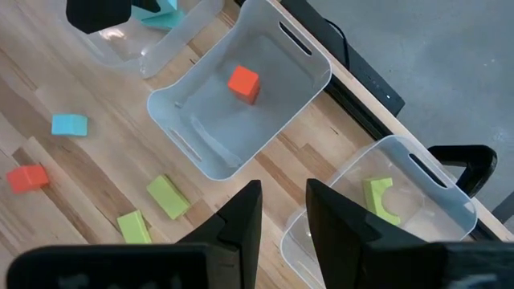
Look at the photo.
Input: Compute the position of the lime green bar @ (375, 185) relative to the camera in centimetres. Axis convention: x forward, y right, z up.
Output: [34.1, 14.8, -5.4]
